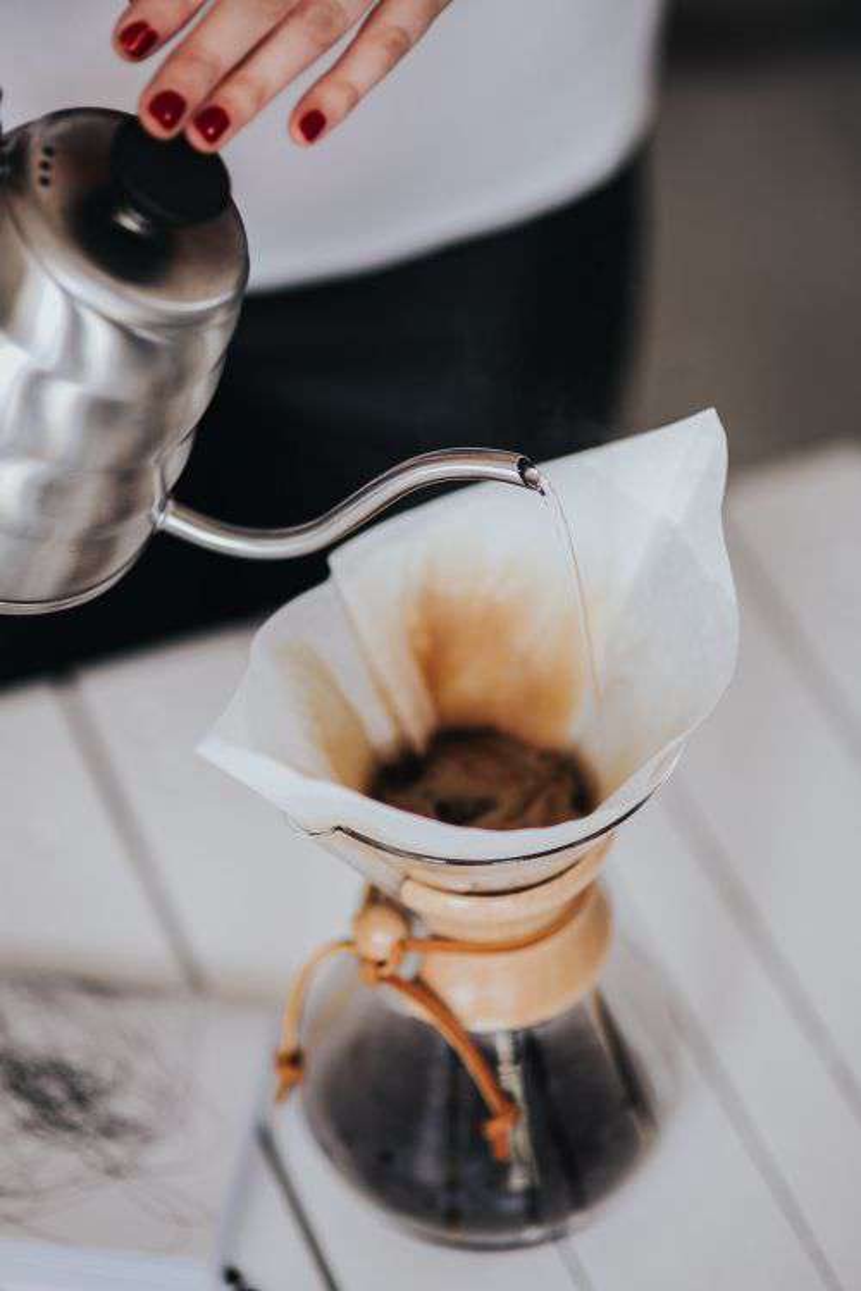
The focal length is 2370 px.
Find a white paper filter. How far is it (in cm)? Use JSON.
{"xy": [501, 644], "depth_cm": 74.8}
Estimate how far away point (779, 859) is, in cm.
82.8
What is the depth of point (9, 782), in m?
0.850
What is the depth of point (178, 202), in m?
0.592
